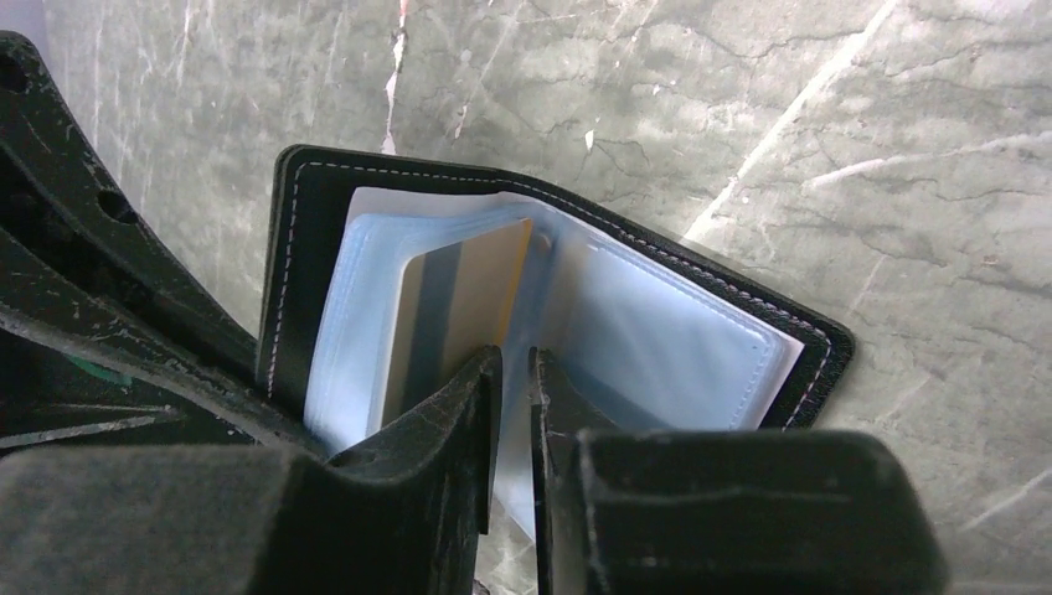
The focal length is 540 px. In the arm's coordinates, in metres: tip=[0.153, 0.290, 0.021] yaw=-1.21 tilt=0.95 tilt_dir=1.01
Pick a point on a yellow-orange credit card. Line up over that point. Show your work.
Yellow-orange credit card: pixel (462, 310)
Where the gripper would land: (515, 362)
Error right in the image ≈ 0.000 m
Error up in the image ≈ 0.018 m
Image right, in the arm's axes = (cos(yaw), sin(yaw)) = (cos(-1.21), sin(-1.21)) = (0.353, -0.936)
Image up, in the arm's axes = (-sin(yaw), cos(yaw)) = (0.936, 0.353)
Move = error right × image right + error up × image up = 0.000 × (0.353, -0.936) + 0.018 × (0.936, 0.353) = (0.017, 0.006) m
Goal = tip + move = (0.153, 0.290) + (0.017, 0.006) = (0.170, 0.296) m
Distance to move = √(0.017² + 0.006²) = 0.018 m
Lined up before the move (within 0.02 m)? 0.018 < 0.02, so yes
